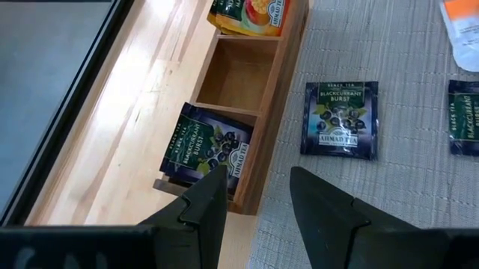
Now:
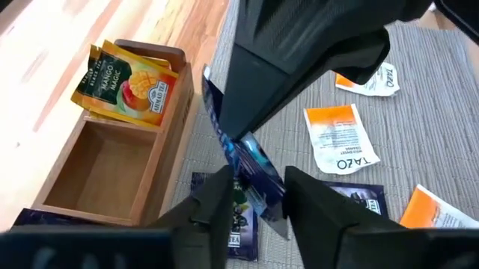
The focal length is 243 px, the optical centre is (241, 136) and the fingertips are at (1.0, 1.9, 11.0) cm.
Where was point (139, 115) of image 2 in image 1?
[261, 30]
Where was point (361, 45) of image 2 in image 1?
out of view
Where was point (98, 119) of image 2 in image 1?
[228, 36]
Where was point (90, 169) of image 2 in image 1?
[223, 85]
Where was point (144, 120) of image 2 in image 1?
[265, 34]
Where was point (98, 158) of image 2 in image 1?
[228, 77]
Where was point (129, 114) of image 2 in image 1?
[252, 29]
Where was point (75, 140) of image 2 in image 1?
[212, 54]
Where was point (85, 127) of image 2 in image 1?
[218, 44]
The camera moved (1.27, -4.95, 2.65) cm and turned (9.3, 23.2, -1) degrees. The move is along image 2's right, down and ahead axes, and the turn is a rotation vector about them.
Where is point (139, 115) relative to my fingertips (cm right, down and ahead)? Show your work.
Match in image 1: (261, 30)
Lens distortion: small
Without the rotation = (261, 30) rotated by (-9.3, -23.2, 1) degrees = (163, 70)
Disparity in y = 70 - 115 = -45 px
Pixels from centre = 70 - 136 = -66 px
Depth = (focal length × move down - pixels from centre × move ahead) / disparity = (243 × (-4.95) - (-66) × 2.65) / (-45) = (-1202.85 - (-174.9)) / (-45) = -1027.95 / (-45) = 22.8 cm
Right of the camera = (x - centre x) × depth / focal length = (139 - 241) × 22.8 / 243 = -9.6 cm
Down from the camera = (y - centre y) × depth / focal length = (115 - 136) × 22.8 / 243 = -2.0 cm
Offset = (right, down, depth) - fingertips = (-9.6, -2.0, 22.8) - (1.0, 1.9, 11.0) = (-10.6, -3.9, 11.8) cm
If I closed now, would that point be between the fingertips? no
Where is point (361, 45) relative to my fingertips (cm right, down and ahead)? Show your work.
Match in image 1: out of view, so can't triangulate
Depth ≈ 10.9 cm
Right of the camera ≈ 5.5 cm
Down from the camera ≈ -4.2 cm
Offset = (right, down, depth) - fingertips = (5.5, -4.2, 10.9) - (1.0, 1.9, 11.0) = (4.5, -6.1, -0.1) cm
If I closed now, would that point be between the fingertips? no
